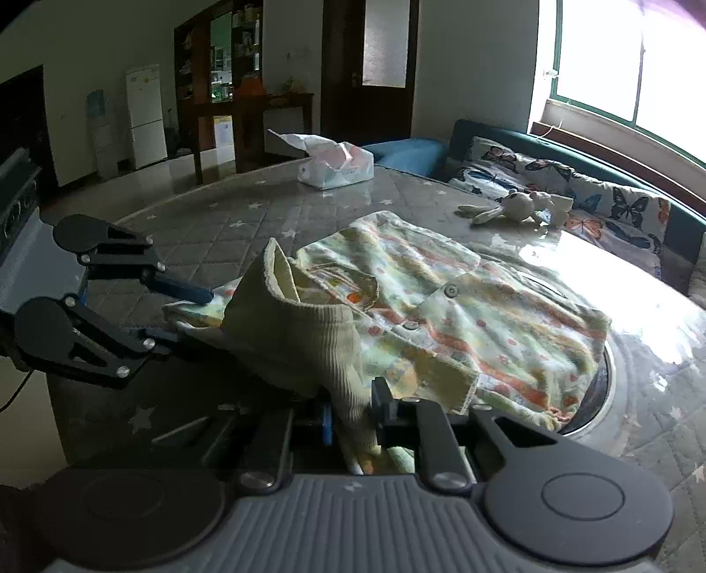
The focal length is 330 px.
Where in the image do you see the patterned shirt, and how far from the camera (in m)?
[446, 309], 0.300 m

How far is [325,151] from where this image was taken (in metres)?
0.53

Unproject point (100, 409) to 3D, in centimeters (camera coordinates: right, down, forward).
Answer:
(-19.8, 8.1, 19.1)

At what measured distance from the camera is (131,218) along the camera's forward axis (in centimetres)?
47.3

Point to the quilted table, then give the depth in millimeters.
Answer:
(247,221), 442 millimeters

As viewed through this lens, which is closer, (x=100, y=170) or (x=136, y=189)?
(x=136, y=189)

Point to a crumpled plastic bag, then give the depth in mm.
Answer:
(336, 163), 539 mm

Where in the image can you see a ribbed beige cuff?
[309,348]

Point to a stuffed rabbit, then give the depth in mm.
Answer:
(516, 207), 474 mm

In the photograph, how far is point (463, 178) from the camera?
1.50 metres

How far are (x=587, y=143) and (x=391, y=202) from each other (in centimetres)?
179.6

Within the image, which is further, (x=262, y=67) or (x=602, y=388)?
(x=262, y=67)

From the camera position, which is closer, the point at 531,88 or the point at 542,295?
the point at 542,295

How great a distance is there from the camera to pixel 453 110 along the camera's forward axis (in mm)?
1698

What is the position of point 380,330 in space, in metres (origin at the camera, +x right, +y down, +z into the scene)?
(0.021, 0.019, 0.254)

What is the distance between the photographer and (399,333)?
0.880ft

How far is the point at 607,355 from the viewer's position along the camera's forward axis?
0.26 meters

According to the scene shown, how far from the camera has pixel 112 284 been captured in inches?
12.57

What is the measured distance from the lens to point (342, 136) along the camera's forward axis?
255.8cm

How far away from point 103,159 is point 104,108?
765 mm

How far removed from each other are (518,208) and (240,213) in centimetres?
44.3

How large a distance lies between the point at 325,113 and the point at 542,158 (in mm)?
1764
